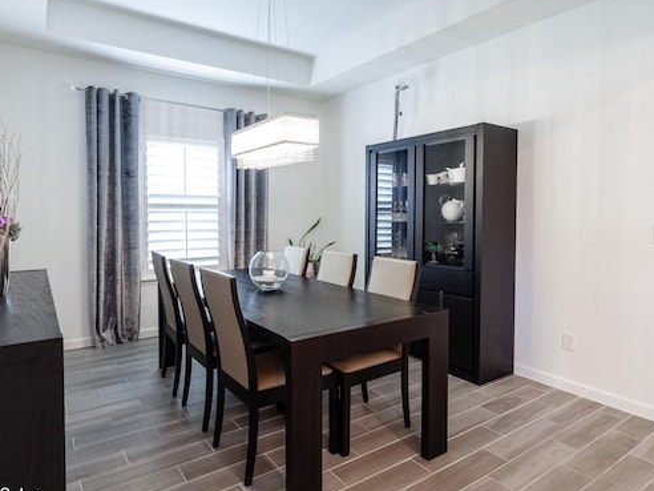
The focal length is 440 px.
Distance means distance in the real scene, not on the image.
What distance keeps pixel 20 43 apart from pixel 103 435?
3.18 metres

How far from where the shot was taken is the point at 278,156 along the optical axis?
9.76 feet

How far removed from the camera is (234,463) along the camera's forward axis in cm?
219

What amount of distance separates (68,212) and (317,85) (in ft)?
9.04

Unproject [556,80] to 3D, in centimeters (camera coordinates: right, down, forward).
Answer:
(163, -117, 313)

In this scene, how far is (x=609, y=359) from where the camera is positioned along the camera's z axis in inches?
115

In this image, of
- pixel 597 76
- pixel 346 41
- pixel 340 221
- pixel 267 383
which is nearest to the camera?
pixel 267 383

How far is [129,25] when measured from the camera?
143 inches

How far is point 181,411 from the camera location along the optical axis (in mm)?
2745

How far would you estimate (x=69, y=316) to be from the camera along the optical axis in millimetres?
3956

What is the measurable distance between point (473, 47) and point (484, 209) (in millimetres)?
1461

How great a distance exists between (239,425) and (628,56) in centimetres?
328

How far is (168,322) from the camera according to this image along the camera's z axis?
3.18 m

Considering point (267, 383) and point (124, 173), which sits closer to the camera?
point (267, 383)

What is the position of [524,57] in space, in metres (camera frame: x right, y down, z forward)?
(1.48, -1.41, 3.30)

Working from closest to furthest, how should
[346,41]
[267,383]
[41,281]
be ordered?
1. [267,383]
2. [41,281]
3. [346,41]

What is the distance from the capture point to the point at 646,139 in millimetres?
2703

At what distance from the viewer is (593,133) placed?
2.95 meters

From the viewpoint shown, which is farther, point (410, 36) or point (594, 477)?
point (410, 36)

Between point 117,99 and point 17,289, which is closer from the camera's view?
point 17,289

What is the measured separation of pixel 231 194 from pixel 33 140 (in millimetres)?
1815

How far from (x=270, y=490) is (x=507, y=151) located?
2749mm

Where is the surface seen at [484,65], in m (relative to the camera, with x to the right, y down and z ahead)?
(1.28, -1.46, 3.57)
